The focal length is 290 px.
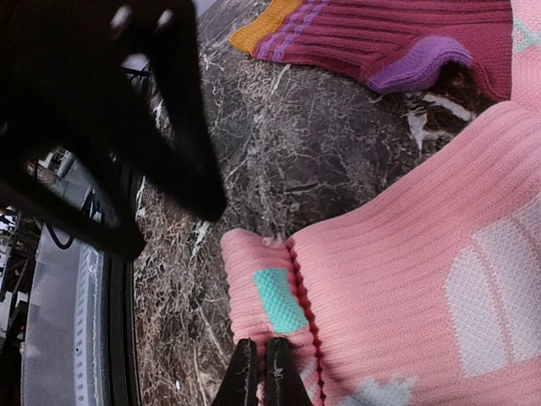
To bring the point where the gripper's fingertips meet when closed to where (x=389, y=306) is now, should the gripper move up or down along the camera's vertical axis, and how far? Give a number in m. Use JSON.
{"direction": "up", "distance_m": 0.021}

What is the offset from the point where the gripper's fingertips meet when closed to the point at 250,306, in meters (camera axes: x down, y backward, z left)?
(-0.016, -0.004, 0.005)

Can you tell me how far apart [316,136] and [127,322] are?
6.96 inches

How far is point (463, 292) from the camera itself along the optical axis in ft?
0.215

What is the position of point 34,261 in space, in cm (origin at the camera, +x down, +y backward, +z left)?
(14.3, -54.9, 56.0)

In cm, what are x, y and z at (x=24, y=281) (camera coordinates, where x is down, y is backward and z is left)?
(19.2, -53.0, 58.9)

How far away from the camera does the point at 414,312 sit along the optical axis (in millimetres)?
73

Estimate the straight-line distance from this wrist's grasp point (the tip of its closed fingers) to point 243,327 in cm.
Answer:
1.1

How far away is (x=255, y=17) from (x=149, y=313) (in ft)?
0.938

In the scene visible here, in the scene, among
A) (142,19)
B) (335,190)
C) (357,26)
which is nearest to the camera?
(142,19)

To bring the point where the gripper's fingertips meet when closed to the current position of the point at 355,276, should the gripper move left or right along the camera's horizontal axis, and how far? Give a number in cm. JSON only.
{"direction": "right", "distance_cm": 3.0}

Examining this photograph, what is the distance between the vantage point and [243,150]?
0.171m

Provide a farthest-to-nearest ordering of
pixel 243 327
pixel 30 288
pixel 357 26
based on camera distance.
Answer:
pixel 30 288 → pixel 357 26 → pixel 243 327

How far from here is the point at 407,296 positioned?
7.6 centimetres

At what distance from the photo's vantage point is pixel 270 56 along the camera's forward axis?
0.620 ft

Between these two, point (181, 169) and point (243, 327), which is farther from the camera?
point (243, 327)

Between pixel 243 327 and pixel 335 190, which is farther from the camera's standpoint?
pixel 335 190

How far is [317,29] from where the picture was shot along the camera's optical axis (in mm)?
165

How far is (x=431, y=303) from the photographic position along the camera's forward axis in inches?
2.80

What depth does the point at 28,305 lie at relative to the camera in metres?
0.466

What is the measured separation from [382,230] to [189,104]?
0.074m

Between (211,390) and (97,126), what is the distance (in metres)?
0.121

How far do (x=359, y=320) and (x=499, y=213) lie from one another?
53 mm

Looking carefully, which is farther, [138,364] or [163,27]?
[138,364]

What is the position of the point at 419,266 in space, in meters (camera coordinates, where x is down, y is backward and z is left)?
(0.019, -0.077, -0.047)

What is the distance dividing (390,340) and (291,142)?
106 millimetres

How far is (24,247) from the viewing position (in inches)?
90.90
